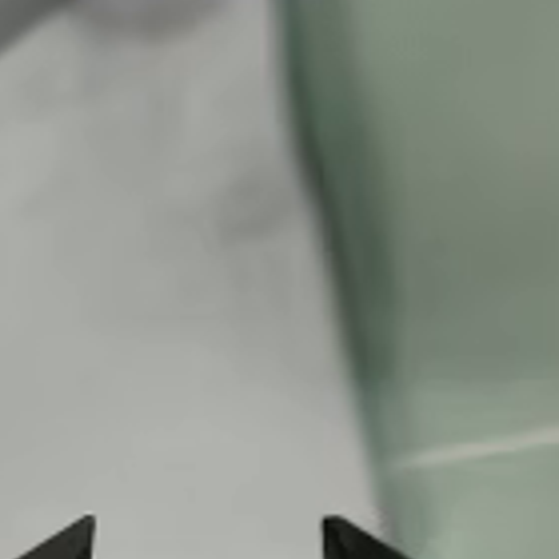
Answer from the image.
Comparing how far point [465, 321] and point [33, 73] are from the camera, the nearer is point [465, 321].
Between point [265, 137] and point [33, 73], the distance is 0.077 m.
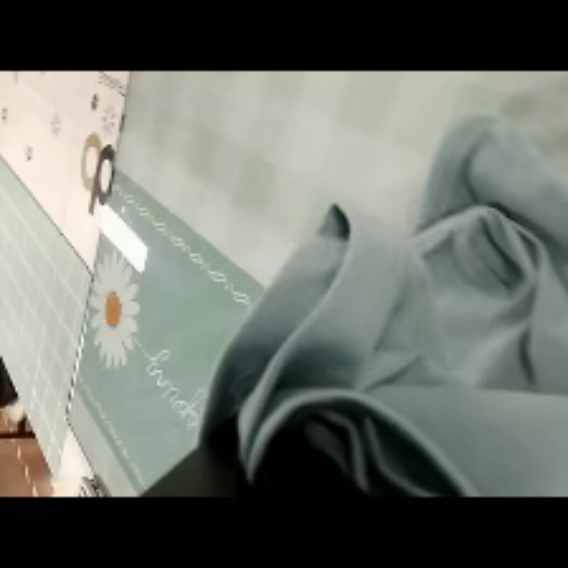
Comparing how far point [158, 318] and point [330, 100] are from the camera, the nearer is point [330, 100].
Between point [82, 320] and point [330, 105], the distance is 0.426 m.
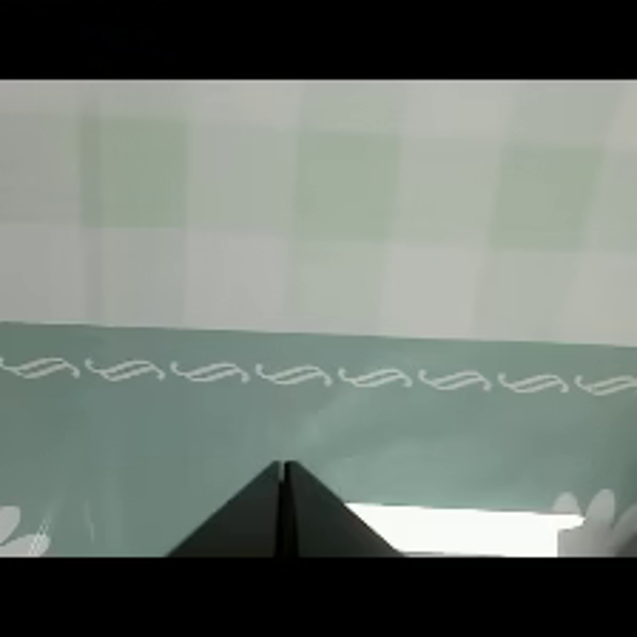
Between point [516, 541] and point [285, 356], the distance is 0.165 m.
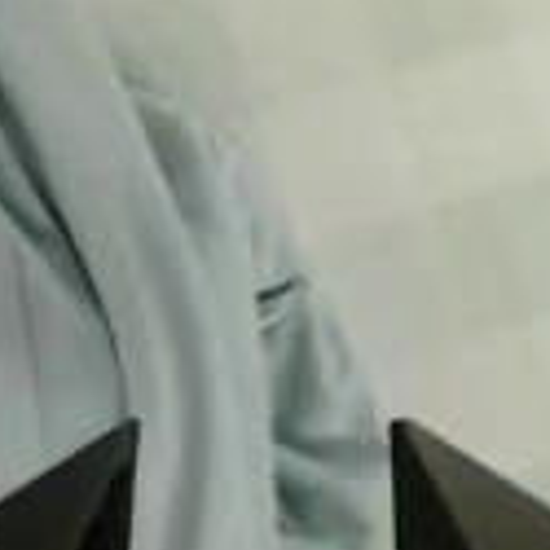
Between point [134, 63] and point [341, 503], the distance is 0.147 m.
